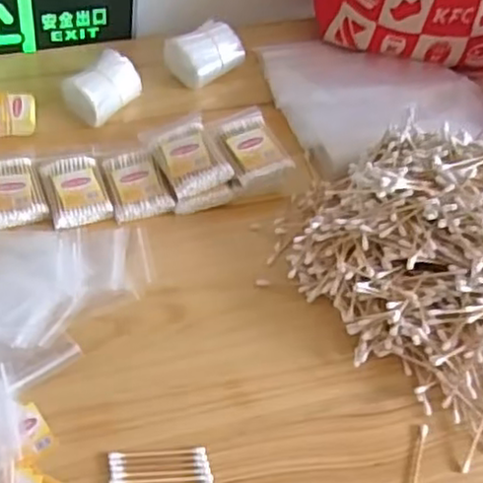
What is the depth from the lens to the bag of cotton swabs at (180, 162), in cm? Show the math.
Edge pixels: (168, 123), (208, 190)
Actual size across the line of sight: about 7.6 cm
Size in the image = sqrt((208 - 168)^2 + (190 - 123)^2) = 78 px
Focal length: about 700 px
Distance = focal length * actual size / size in the image = 700 * 7.6 / 78 = 68.2 cm
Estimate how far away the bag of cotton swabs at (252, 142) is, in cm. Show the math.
Edge pixels: (235, 113), (269, 181)
Actual size across the line of sight: about 7.4 cm
Size in the image = sqrt((269 - 235)^2 + (181 - 113)^2) = 76 px
Distance = focal length * actual size / size in the image = 700 * 7.4 / 76 = 68.2 cm
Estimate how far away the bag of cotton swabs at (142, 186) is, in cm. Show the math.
Edge pixels: (129, 150), (147, 218)
Actual size across the line of sight: about 6.7 cm
Size in the image = sqrt((147 - 129)^2 + (218 - 150)^2) = 70 px
Distance = focal length * actual size / size in the image = 700 * 6.7 / 70 = 67.0 cm
